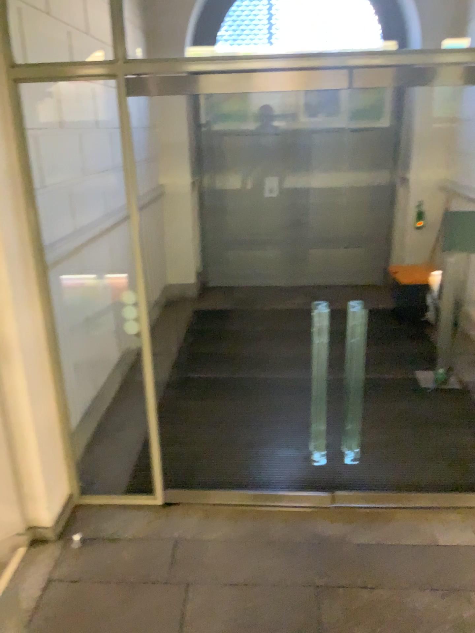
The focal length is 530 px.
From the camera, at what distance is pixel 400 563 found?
3.32 m

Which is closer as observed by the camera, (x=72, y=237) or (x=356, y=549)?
(x=356, y=549)

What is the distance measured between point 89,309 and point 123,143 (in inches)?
75.7

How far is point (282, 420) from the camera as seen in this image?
16.3ft

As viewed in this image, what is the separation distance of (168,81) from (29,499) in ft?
9.11

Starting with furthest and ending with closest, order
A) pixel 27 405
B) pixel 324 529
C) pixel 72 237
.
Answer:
pixel 72 237, pixel 324 529, pixel 27 405

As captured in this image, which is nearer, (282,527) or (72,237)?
(282,527)

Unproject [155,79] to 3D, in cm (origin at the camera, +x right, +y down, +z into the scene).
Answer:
(-45, -129, 297)

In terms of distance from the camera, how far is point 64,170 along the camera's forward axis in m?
4.05

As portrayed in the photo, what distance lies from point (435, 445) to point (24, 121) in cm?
401

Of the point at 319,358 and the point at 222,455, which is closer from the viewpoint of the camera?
the point at 319,358

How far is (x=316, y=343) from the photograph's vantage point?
3.47 m

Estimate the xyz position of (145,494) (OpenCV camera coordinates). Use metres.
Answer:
(-0.67, 1.37, 3.94)

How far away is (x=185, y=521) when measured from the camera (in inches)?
147

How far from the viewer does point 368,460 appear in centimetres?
436

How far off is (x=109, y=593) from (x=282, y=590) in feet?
3.38

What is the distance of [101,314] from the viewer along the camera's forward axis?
492 centimetres

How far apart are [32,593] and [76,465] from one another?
2424 millimetres

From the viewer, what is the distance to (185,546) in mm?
3502

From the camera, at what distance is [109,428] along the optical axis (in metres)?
4.89

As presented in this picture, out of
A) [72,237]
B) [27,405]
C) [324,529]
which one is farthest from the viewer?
[72,237]

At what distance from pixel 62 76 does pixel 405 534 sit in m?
3.57

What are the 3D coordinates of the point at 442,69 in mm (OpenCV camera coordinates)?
(1121, -1306, 2883)
